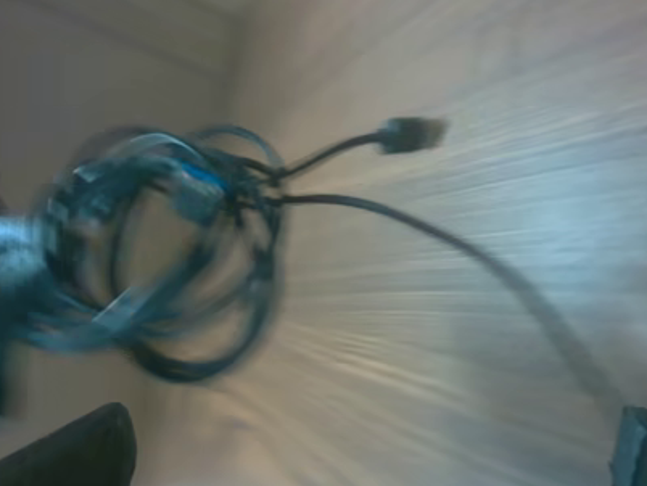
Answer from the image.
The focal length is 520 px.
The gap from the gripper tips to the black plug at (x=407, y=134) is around 32.1cm.
